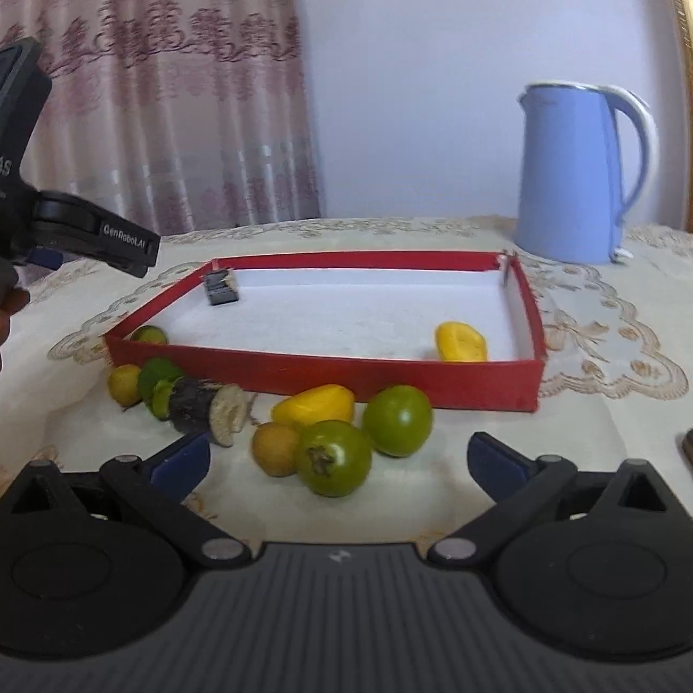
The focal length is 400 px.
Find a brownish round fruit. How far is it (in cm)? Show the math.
Position in the image: (274, 448)
Edges: (272, 476), (276, 422)
Span in the image = √((276 - 272)² + (476 - 422)²) = 54 px
Actual span ≈ 2.6 cm
Distance from the camera = focal length × actual span / span in the image = 400 × 2.6 / 54 = 19.3 cm
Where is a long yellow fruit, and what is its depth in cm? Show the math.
Position in the image: (314, 408)
Edges: (270, 415), (354, 400)
Span in the image = √((354 - 270)² + (415 - 400)²) = 85 px
Actual span ≈ 4.5 cm
Distance from the camera = focal length × actual span / span in the image = 400 × 4.5 / 85 = 21.2 cm
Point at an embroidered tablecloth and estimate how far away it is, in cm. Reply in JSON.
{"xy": [618, 347], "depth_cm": 25.1}
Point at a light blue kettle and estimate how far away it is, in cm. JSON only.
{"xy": [573, 176], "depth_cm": 38.7}
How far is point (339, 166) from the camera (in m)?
1.328
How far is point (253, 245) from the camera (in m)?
0.591
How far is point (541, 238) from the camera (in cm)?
44.4
